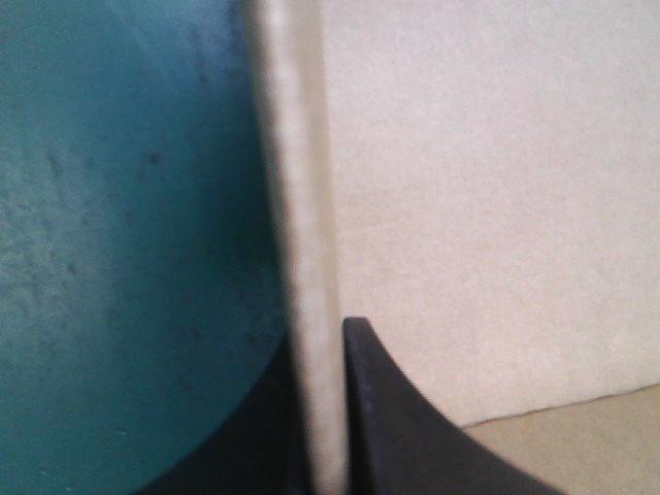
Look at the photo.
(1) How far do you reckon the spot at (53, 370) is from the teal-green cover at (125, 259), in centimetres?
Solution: About 4.3 centimetres apart.
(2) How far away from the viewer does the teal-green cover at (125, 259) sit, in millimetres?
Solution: Roughly 153 millimetres from the viewpoint.
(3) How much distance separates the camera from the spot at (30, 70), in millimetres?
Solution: Close to 136 millimetres.
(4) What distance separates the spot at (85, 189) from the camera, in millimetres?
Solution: Somewhere near 147 millimetres.
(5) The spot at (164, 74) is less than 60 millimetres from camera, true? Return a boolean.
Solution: False
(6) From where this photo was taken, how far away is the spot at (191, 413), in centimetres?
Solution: I'd estimate 17.1 centimetres.
